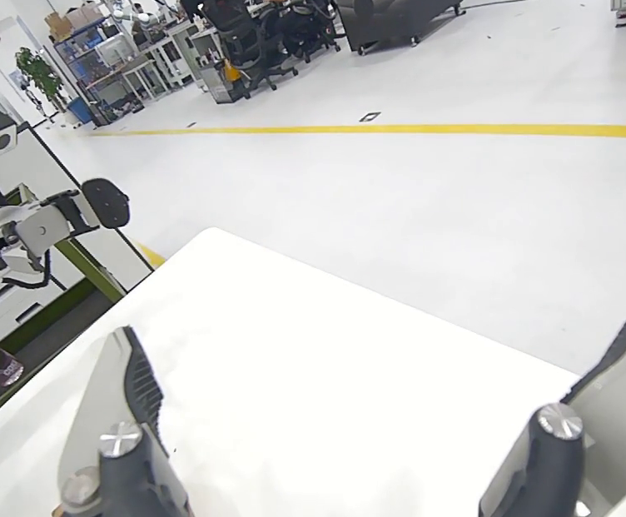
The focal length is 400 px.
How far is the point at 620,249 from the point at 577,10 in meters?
2.58

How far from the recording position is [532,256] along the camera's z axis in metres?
1.20

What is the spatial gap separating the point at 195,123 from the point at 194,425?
3.77m

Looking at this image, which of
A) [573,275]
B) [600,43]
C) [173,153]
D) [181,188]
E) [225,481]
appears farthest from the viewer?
[173,153]

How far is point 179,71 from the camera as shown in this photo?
4573mm

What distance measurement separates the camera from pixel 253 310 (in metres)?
0.55

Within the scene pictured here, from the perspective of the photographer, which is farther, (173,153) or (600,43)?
(173,153)

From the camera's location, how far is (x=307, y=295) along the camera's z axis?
0.53 metres

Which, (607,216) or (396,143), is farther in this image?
(396,143)

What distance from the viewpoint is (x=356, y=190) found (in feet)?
6.41

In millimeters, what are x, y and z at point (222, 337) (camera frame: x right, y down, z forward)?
(-121, 104, 540)

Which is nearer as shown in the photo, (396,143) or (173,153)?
(396,143)

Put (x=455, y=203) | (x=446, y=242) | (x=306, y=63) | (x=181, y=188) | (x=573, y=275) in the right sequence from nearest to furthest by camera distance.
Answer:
(x=573, y=275), (x=446, y=242), (x=455, y=203), (x=181, y=188), (x=306, y=63)

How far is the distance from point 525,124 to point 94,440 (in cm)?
212.7

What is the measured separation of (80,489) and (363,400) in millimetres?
326

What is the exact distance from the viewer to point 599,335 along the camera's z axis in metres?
0.90

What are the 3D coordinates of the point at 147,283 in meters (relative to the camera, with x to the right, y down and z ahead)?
(-0.294, 0.043, 0.738)

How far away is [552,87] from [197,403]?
7.554ft

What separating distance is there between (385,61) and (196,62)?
5.654 ft

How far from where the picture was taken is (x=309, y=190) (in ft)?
7.03

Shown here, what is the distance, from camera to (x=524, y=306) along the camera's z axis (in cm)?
107.2

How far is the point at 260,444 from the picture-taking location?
39.2cm

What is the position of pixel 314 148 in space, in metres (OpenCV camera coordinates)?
(0.010, -0.686, 2.525)
